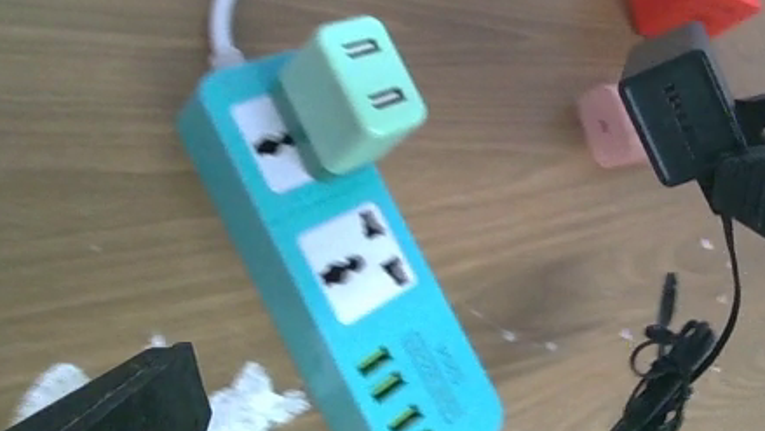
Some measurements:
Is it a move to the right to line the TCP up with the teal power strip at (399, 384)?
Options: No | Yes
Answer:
No
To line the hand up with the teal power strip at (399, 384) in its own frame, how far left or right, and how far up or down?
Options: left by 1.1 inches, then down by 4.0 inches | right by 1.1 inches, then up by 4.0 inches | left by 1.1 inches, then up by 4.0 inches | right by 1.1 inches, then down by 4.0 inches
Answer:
left by 1.1 inches, then down by 4.0 inches
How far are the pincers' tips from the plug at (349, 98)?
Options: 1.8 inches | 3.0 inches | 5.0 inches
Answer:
5.0 inches
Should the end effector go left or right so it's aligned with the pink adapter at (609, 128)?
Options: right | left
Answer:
right
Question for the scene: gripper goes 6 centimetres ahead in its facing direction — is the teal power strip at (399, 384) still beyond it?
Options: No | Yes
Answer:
Yes
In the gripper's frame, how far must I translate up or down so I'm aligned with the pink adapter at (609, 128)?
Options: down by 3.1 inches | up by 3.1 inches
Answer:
down by 3.1 inches
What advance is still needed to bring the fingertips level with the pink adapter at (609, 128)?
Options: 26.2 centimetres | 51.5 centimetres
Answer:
26.2 centimetres
